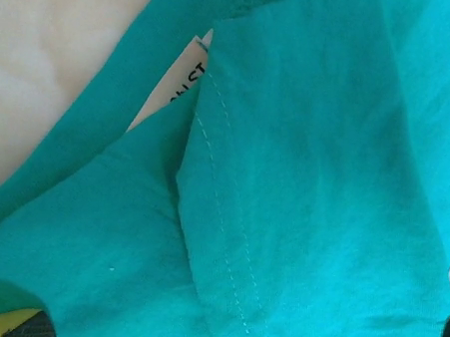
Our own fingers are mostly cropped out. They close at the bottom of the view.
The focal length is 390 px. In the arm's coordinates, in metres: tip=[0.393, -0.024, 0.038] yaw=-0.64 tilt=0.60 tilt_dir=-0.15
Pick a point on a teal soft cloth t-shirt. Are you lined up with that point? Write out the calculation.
Teal soft cloth t-shirt: at (259, 257)
Going straight down, the gripper lands at: (203, 294)
Offset right in the image ≈ 0.018 m
Offset up in the image ≈ 0.009 m
Image right, in the arm's axes = (cos(yaw), sin(yaw)) = (cos(-0.64), sin(-0.64)) = (0.802, -0.597)
Image up, in the arm's axes = (-sin(yaw), cos(yaw)) = (0.597, 0.802)
Move = offset right × image right + offset up × image up = 0.018 × (0.802, -0.597) + 0.009 × (0.597, 0.802) = (0.020, -0.004) m
Target = tip + move = (0.393, -0.024) + (0.020, -0.004) = (0.413, -0.028) m
Length of the move = √(0.020² + (-0.004)²) = 0.02040 m
Lined up (within 0.02 m)? 0.02040 ≥ 0.02, so no
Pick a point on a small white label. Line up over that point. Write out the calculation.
Small white label: at (186, 70)
Going straight down, the gripper lands at: (203, 294)
Offset right in the image ≈ -0.004 m
Offset up in the image ≈ 0.062 m
Image right, in the arm's axes = (cos(yaw), sin(yaw)) = (cos(-0.64), sin(-0.64)) = (0.802, -0.597)
Image up, in the arm's axes = (-sin(yaw), cos(yaw)) = (0.597, 0.802)
Move = offset right × image right + offset up × image up = -0.004 × (0.802, -0.597) + 0.062 × (0.597, 0.802) = (0.034, 0.052) m
Target = tip + move = (0.393, -0.024) + (0.034, 0.052) = (0.427, 0.028) m
Length of the move = √(0.034² + 0.052²) = 0.062 m
Lined up to begin with (within 0.02 m)? 0.062 ≥ 0.02, so no
